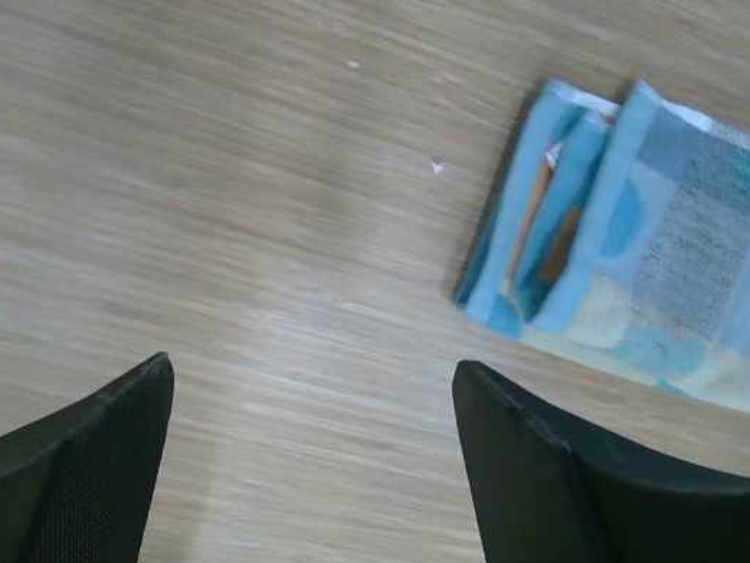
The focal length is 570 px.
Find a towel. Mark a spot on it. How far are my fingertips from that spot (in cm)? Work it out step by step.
Where the fingertips would meet: at (318, 366), depth: about 14.9 cm
Towel: at (635, 261), depth: about 27.4 cm
Ahead = object depth - fingertip depth = 27.4 - 14.9 = 12.5 cm
Right of the fingertips: about 15.2 cm
Down from the fingertips: about -3.6 cm
Distance = sqrt(ahead^2 + right^2 + down^2) = sqrt(12.5^2 + 15.2^2 + (-3.6)^2) = 20.0 cm
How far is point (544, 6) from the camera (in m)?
0.264
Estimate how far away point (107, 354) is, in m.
0.285
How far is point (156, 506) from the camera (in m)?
0.310
